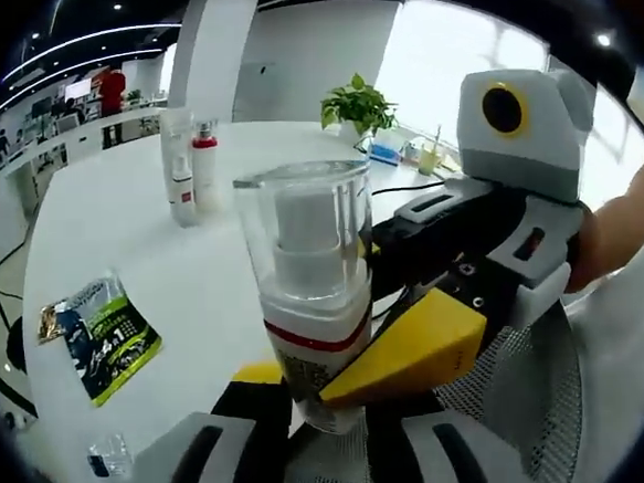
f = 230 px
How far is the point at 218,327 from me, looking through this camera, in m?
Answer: 0.21
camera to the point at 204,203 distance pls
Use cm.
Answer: 37
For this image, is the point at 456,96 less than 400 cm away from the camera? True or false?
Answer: True.
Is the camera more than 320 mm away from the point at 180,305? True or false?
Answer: False.
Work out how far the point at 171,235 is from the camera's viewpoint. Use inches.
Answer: 12
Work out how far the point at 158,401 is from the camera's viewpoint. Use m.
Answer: 0.13
